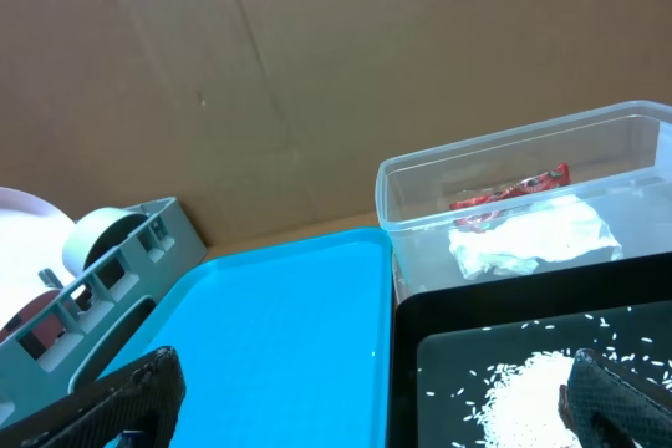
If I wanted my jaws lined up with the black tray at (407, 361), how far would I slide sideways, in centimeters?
Right by 2.7 cm
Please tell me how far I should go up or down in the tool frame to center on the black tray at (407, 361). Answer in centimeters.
Down by 17.1 cm
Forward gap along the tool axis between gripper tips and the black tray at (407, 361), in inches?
7.2 in
